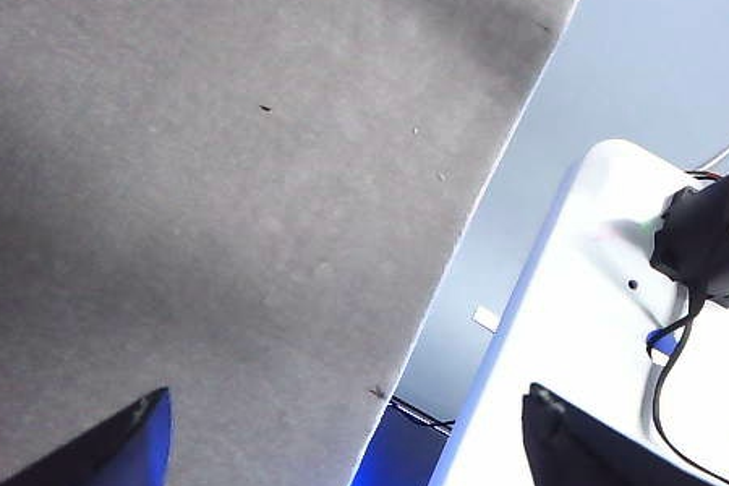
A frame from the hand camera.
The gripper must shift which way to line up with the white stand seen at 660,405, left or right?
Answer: From what I can see, right.
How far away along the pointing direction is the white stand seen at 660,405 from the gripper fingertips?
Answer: 23.1 cm more.
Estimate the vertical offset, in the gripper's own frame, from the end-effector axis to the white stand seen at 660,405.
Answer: Move the gripper 14.0 cm down.
